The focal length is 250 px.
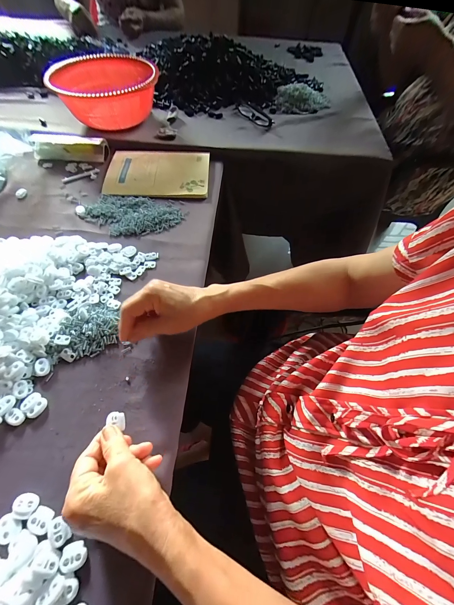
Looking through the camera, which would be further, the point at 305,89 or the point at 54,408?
the point at 305,89

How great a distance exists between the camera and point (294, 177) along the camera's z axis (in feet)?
1.95

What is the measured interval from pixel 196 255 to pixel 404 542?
1.295 feet

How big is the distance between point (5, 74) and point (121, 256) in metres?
0.80

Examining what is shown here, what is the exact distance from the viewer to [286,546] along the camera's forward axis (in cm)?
25.3

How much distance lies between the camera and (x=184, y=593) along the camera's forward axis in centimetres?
17.3

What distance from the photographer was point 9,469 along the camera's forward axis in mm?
260

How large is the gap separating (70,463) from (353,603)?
30.5cm

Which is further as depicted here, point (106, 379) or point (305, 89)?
point (305, 89)

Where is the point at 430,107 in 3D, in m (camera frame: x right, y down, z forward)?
(0.532, -0.510, 0.649)

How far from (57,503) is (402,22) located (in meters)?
1.08

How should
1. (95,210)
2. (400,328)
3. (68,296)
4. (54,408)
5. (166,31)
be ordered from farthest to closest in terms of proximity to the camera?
(166,31) > (95,210) > (68,296) > (54,408) > (400,328)

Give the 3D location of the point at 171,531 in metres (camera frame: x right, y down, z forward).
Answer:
(-0.042, 0.174, 0.188)

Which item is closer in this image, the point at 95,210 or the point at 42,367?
the point at 42,367

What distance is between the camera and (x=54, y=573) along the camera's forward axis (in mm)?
215

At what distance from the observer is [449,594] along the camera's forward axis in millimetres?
150

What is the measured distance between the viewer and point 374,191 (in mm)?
615

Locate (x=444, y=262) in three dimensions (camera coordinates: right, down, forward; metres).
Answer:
(0.196, -0.036, 0.224)

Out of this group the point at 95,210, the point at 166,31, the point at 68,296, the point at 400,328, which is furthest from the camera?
the point at 166,31

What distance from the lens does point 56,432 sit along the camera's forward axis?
0.917ft

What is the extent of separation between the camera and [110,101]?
1.659 ft

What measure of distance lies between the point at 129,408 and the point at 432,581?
0.934ft

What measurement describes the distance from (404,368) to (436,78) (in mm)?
836
